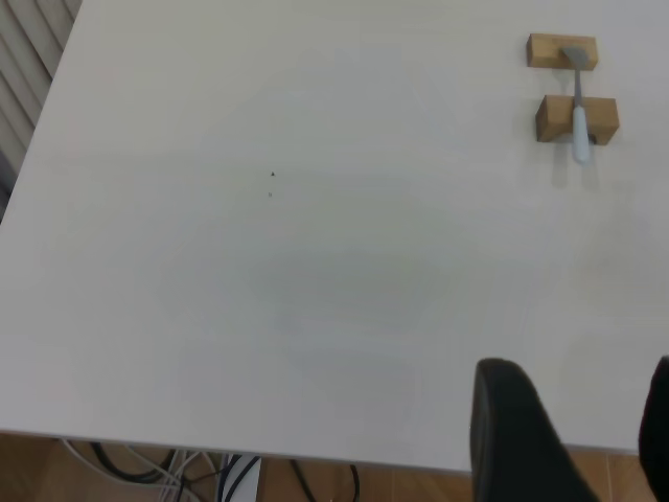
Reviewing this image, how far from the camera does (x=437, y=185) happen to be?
55.3 cm

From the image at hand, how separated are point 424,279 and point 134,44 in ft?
1.206

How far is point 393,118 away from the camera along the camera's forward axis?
586 millimetres

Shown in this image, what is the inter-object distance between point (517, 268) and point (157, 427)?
30.1 cm

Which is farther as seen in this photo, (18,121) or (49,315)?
(18,121)

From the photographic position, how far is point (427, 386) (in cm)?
47.3

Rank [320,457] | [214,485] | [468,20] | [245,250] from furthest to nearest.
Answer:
[214,485]
[468,20]
[245,250]
[320,457]

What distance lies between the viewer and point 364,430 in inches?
18.05

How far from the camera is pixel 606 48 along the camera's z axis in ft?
2.044

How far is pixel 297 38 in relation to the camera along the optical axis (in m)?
0.630

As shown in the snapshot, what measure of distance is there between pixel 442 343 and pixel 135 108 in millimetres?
350

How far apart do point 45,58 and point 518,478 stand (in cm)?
74.1

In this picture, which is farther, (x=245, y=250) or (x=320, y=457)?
(x=245, y=250)

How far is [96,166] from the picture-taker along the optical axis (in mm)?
561

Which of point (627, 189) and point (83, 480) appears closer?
point (627, 189)

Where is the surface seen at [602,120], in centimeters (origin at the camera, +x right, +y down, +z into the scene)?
(22.2, -11.8, 55.1)

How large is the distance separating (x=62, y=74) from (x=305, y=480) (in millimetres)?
833

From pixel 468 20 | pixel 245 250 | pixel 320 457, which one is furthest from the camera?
pixel 468 20

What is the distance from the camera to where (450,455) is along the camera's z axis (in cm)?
45.1

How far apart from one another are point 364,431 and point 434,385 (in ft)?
0.203

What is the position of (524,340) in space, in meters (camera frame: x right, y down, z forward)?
(0.139, 0.062, 0.489)

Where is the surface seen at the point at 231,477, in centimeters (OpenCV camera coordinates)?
(-20.1, 40.0, 117.6)

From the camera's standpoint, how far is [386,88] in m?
0.602
